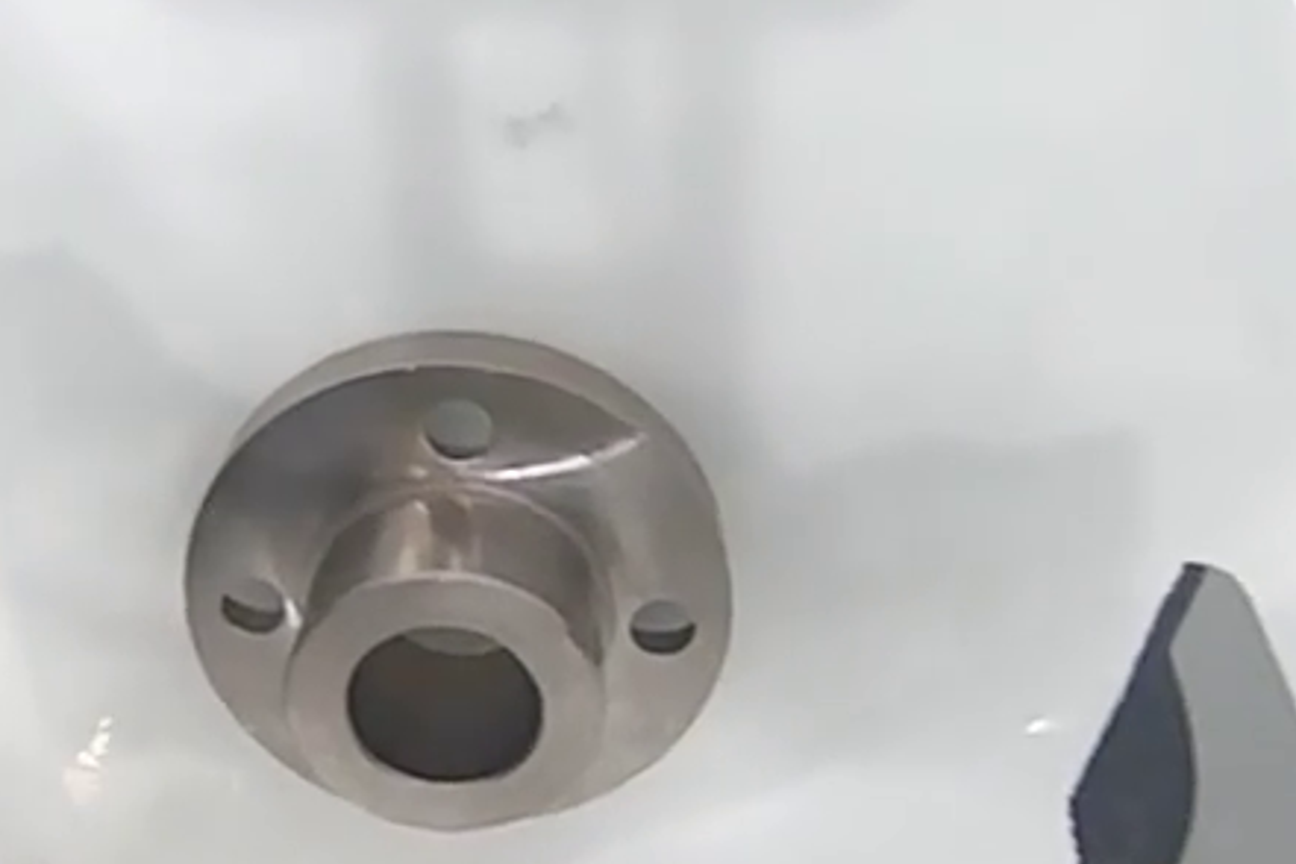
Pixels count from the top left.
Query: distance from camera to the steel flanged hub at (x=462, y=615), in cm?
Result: 12.9 cm
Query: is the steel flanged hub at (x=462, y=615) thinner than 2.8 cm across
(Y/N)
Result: N
